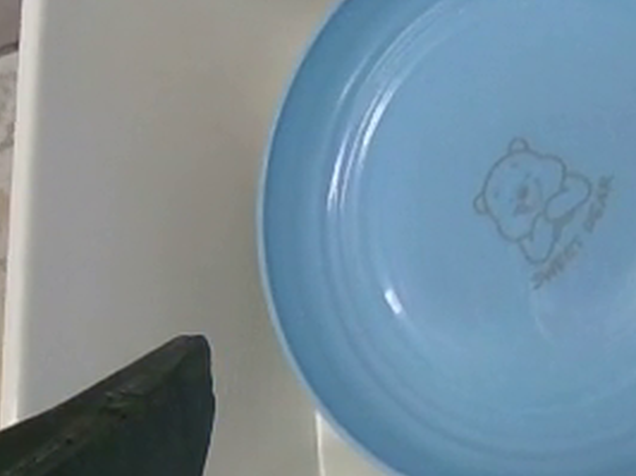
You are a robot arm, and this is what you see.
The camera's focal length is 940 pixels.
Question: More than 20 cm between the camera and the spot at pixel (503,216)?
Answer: yes

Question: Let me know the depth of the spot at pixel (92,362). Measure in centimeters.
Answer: 36.0 cm

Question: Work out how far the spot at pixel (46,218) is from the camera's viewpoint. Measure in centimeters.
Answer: 35.7 cm

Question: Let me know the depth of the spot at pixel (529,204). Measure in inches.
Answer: 12.2 in

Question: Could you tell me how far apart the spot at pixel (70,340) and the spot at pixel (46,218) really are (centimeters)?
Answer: 4.5 cm

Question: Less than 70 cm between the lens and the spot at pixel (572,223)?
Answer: yes

